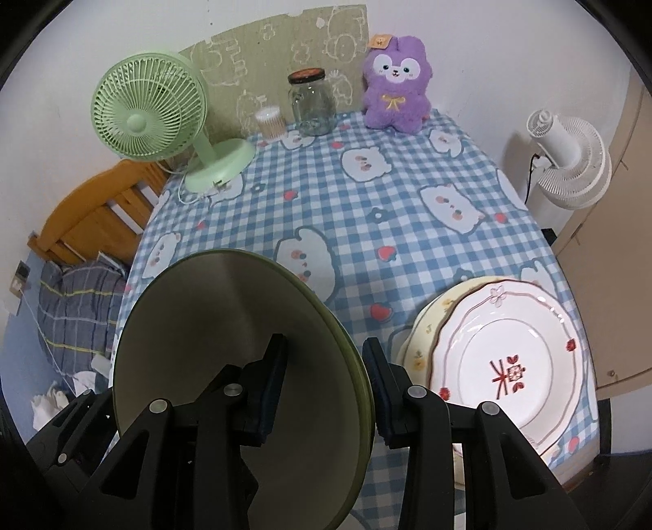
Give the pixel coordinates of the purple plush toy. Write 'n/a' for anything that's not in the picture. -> (396,85)
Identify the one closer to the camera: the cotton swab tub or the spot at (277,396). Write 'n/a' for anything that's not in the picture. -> the spot at (277,396)
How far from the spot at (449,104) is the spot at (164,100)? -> around 24.4 inches
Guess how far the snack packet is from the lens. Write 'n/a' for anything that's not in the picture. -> n/a
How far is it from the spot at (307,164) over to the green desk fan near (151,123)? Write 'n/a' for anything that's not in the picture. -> around 11.0 inches
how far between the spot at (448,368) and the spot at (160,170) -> around 28.6 inches
